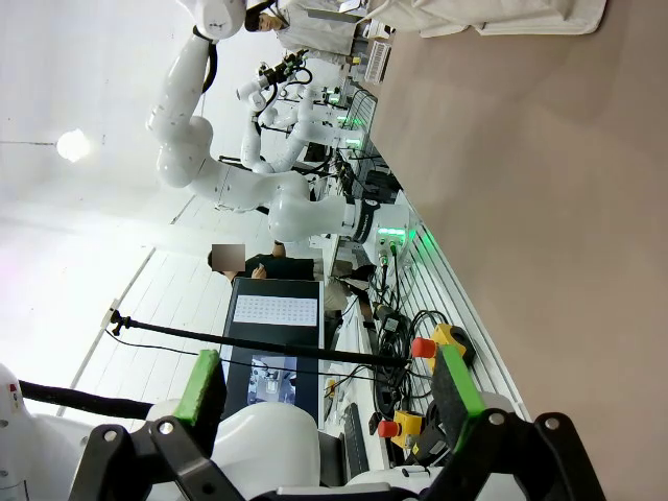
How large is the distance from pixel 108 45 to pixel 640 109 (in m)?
5.39

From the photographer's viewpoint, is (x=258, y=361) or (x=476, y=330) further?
(x=258, y=361)

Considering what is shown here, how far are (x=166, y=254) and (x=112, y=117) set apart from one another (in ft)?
7.03

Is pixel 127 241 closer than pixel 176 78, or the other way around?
pixel 176 78

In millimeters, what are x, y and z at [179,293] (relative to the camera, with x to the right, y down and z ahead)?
(-1558, 362, 3532)

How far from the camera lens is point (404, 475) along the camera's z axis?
38.1 cm

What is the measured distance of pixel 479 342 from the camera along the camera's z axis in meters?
0.62

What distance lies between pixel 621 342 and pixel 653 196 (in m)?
0.10

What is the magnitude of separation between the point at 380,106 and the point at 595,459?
1.03m

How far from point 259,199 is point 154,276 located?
10.266ft

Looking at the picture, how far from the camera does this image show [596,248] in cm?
24.2

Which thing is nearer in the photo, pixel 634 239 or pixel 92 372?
pixel 634 239

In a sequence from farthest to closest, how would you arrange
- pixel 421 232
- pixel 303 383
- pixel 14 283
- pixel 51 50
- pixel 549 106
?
pixel 51 50, pixel 14 283, pixel 303 383, pixel 421 232, pixel 549 106

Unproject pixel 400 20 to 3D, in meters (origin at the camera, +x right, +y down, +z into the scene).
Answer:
(0.122, -0.443, 0.599)

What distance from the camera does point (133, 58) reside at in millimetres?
3876

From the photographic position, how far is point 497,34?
41.9 cm

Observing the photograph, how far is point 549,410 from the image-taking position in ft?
0.84

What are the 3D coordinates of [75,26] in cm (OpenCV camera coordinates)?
(-339.6, -302.3, 337.7)

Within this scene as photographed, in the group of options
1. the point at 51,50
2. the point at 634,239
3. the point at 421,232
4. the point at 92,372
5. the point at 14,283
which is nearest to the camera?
the point at 634,239

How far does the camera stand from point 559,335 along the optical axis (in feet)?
0.88

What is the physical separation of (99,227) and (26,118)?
218.1cm

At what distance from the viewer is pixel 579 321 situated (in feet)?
0.81

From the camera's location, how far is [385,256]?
1091 mm
